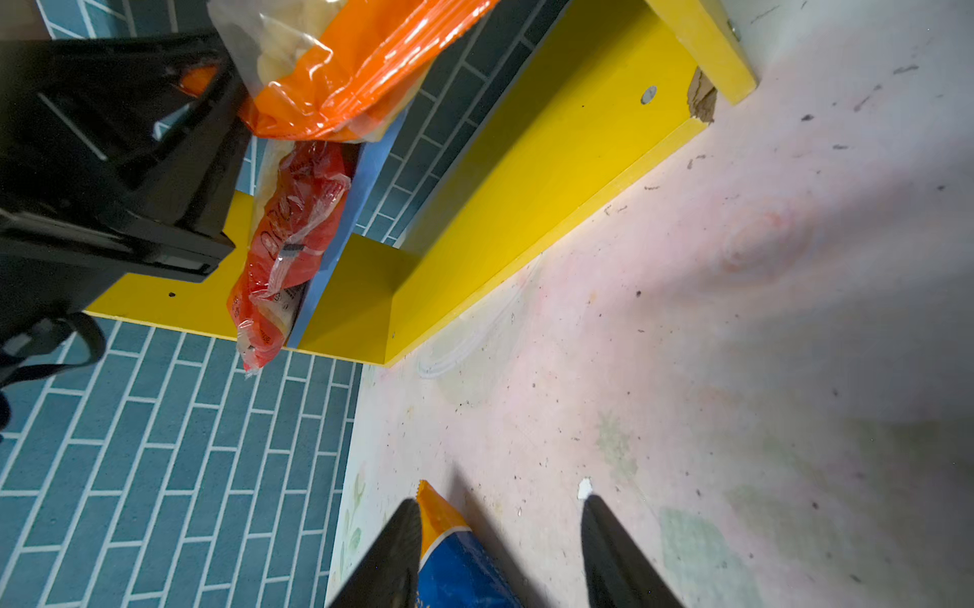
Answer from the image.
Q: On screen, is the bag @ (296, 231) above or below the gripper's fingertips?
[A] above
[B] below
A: A
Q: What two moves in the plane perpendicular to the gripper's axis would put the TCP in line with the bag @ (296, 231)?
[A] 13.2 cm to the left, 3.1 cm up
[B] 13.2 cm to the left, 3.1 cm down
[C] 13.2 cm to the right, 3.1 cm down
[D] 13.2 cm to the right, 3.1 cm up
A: A
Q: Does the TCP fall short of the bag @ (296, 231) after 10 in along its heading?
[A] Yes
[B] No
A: B
